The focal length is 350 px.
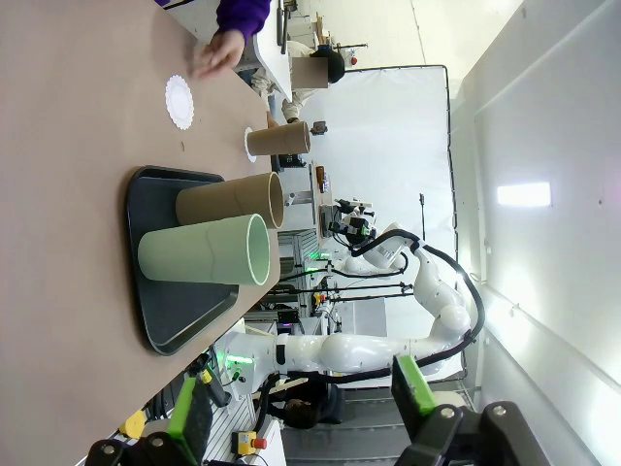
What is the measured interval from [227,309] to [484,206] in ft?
12.18

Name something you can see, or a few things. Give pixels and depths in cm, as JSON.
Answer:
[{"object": "bare coaster", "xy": [179, 99], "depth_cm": 53.9}]

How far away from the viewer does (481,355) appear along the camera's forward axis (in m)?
3.70

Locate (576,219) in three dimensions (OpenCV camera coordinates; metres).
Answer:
(1.958, -0.149, 1.990)

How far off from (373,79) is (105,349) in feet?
11.68

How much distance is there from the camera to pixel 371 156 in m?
3.41

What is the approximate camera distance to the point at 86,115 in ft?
1.06

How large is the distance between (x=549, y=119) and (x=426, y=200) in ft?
4.94

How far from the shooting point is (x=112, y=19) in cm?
33.9

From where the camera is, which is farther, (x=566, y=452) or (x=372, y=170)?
(x=372, y=170)

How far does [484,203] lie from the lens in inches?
142.56

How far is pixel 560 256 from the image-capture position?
2229 millimetres

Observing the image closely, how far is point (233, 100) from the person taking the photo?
2.617ft

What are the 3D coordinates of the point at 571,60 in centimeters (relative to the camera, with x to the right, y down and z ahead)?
(189.9, -127.5, 172.8)

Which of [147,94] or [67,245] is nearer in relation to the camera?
[67,245]

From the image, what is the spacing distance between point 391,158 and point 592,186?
1980mm

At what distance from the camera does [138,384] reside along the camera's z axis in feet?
1.29

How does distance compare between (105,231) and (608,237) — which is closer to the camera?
(105,231)
